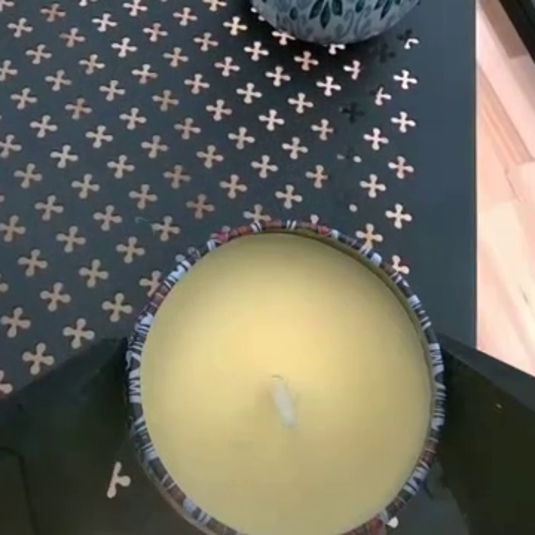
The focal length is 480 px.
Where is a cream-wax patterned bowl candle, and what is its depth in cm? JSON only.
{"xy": [287, 391], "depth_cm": 8.4}
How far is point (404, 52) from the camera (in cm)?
15.5
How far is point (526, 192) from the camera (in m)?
0.306
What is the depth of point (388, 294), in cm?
9.2
